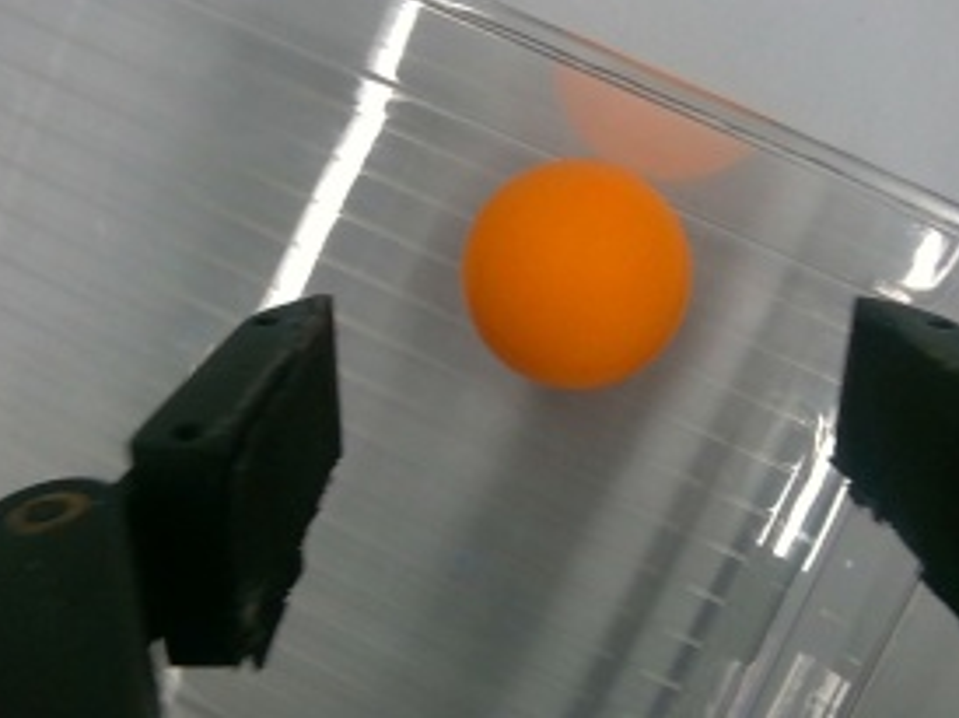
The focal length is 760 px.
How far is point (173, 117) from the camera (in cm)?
17.1
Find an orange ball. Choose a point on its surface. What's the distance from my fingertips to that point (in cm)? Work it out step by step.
Where the fingertips would meet: pixel (589, 348), depth ~ 11.4 cm
Orange ball: pixel (579, 250), depth ~ 12.2 cm
Ahead = object depth - fingertip depth = 12.2 - 11.4 = 0.8 cm
Right of the fingertips ~ -0.1 cm
Down from the fingertips ~ -1.5 cm
Total distance = sqrt(ahead**2 + right**2 + down**2) = sqrt(0.8**2 + (-0.1)**2 + (-1.5)**2) = 1.7 cm
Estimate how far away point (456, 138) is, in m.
0.164
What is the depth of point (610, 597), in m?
0.166
